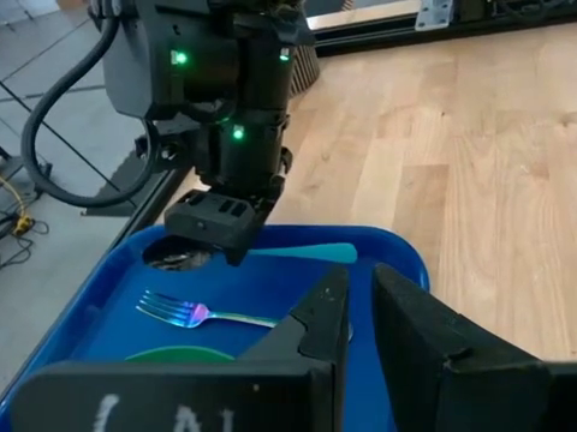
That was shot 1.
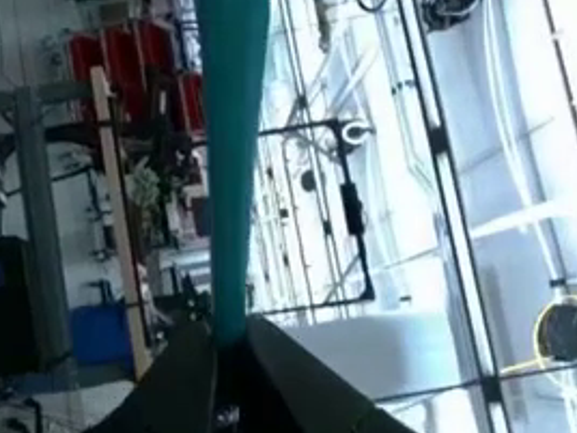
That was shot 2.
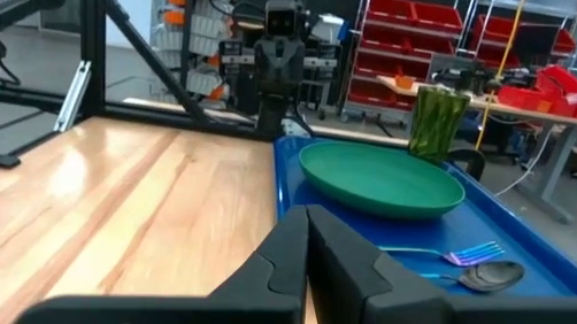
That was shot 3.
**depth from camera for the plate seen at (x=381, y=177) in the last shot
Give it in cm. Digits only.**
63

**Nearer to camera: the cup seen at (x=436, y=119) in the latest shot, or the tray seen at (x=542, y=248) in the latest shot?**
tray

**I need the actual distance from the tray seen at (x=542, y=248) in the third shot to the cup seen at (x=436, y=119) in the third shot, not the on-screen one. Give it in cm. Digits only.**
26

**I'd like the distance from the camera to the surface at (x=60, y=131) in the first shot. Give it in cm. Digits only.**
336

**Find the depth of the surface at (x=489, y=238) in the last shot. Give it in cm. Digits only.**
51

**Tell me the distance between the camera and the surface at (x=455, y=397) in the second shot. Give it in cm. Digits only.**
428

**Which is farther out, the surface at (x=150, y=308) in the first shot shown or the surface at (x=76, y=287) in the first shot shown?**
surface at (x=76, y=287) in the first shot shown

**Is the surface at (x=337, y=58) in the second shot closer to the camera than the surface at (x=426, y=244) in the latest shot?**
no

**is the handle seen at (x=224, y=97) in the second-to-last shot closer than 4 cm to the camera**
no

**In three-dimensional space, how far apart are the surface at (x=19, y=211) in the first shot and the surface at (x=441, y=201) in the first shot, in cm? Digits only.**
286

